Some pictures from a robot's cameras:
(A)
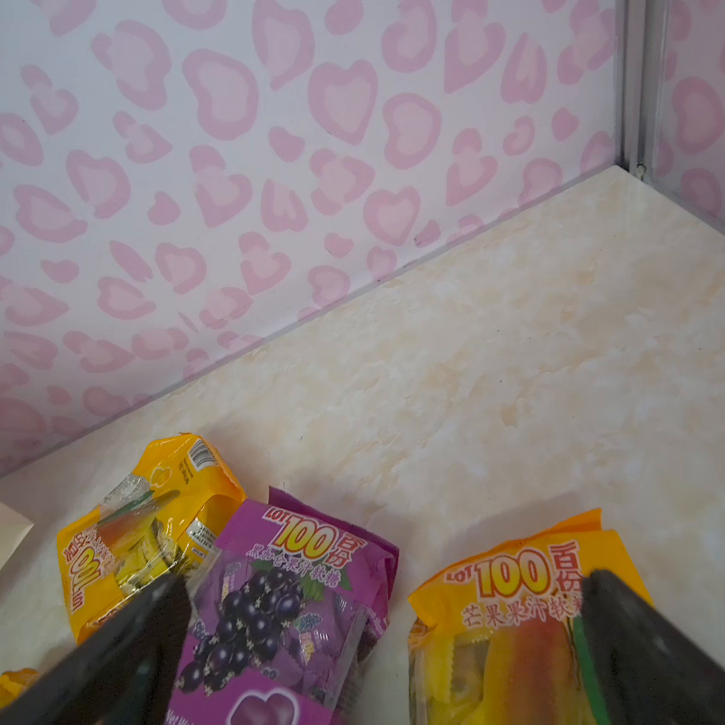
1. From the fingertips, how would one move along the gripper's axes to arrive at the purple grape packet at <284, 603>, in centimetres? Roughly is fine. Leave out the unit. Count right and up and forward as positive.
-6, -15, +10
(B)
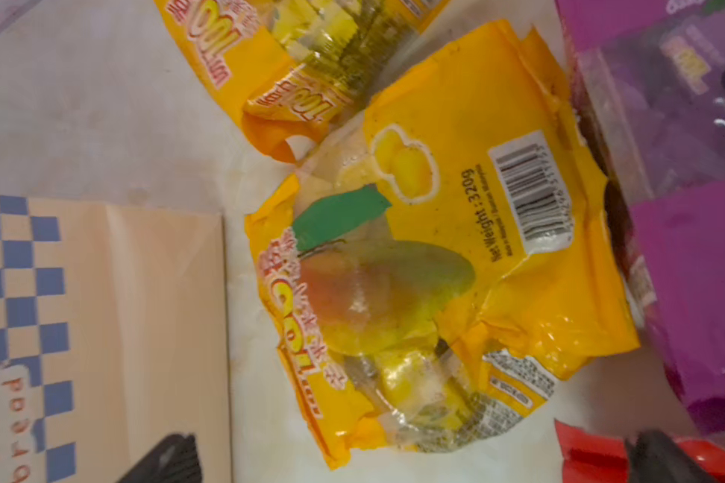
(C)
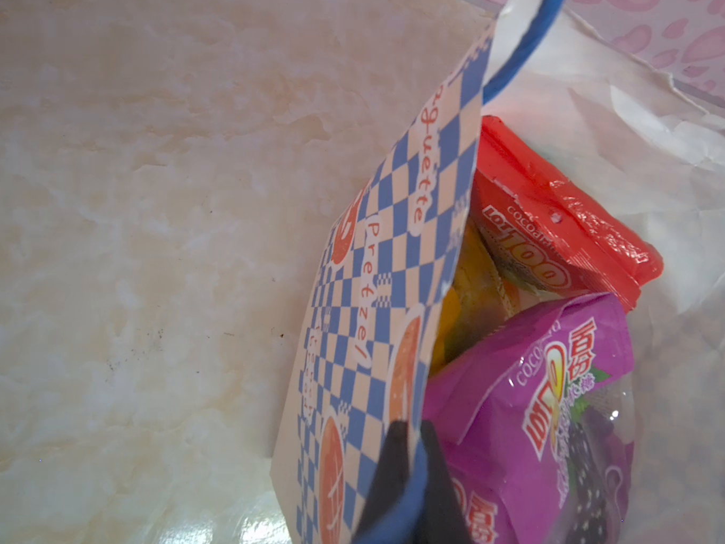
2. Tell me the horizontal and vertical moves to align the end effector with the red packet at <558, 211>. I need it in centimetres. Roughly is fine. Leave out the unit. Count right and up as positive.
+8, +1
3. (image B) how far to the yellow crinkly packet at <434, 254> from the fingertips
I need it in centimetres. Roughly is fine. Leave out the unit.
10
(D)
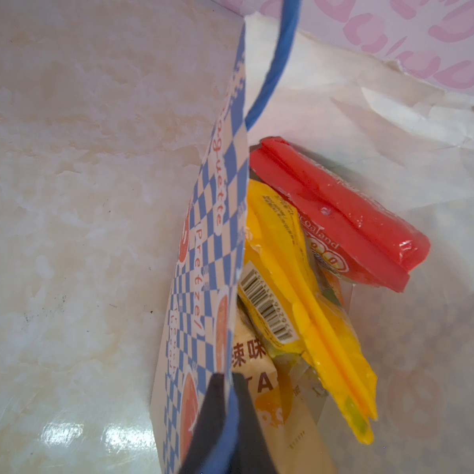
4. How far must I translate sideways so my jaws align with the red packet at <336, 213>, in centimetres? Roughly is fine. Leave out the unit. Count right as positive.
+8
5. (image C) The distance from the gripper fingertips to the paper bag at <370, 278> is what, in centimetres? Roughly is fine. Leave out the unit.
5
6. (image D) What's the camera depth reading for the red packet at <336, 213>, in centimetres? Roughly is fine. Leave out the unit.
18
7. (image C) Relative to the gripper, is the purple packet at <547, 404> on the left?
nope
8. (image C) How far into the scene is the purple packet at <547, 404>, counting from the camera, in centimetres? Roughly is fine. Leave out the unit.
14
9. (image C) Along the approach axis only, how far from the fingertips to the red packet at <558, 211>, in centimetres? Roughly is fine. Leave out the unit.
12
